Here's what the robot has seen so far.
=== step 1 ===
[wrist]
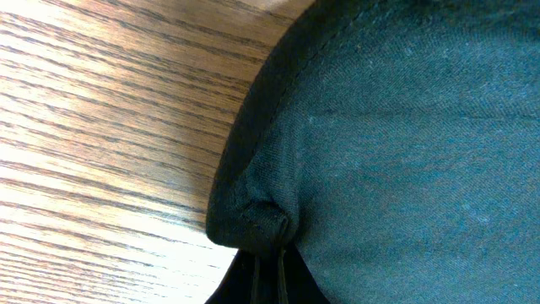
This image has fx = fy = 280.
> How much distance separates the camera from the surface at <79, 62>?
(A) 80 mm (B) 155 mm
A
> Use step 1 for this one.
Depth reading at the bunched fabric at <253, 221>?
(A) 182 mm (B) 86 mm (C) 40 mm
B
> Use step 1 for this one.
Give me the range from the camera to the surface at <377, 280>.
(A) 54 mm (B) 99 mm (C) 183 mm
B
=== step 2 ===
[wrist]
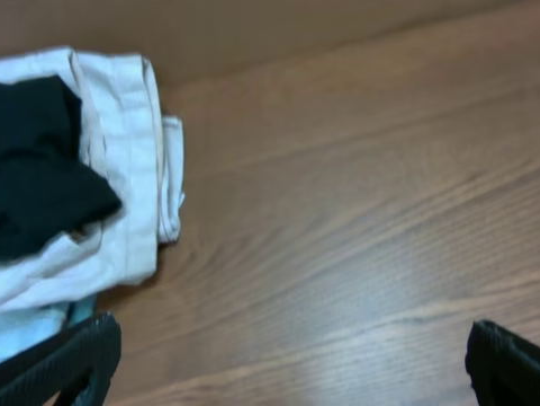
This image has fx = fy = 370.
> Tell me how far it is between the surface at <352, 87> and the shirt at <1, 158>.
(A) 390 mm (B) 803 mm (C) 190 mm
A
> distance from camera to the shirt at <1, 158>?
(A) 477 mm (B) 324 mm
B
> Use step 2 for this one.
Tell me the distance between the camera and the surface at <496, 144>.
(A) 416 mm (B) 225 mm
A
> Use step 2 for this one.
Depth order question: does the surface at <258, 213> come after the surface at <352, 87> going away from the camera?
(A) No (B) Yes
A
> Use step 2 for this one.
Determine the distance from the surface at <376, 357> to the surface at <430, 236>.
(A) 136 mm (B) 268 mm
A
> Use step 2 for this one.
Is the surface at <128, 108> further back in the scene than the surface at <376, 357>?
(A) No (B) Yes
B
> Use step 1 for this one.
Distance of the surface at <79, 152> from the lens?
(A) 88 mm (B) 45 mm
A
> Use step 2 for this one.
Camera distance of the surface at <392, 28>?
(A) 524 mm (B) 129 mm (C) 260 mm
A
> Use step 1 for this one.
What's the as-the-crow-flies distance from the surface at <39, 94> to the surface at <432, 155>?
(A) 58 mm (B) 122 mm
B
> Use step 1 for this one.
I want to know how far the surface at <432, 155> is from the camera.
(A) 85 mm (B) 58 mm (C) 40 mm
A
